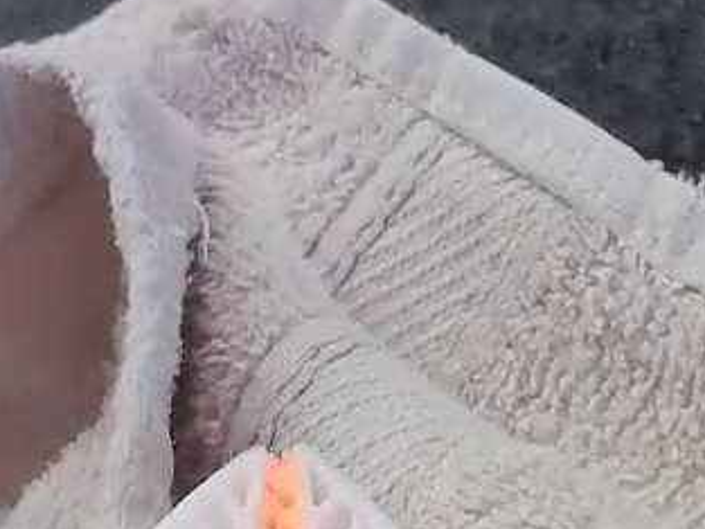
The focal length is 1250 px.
Give me the depth of the point at (411, 3).
Answer: 19.8 cm
What depth does the camera see the point at (609, 5) at?
Answer: 17.5 cm
For this image, determine the depth of the point at (548, 106).
Answer: 16.5 cm
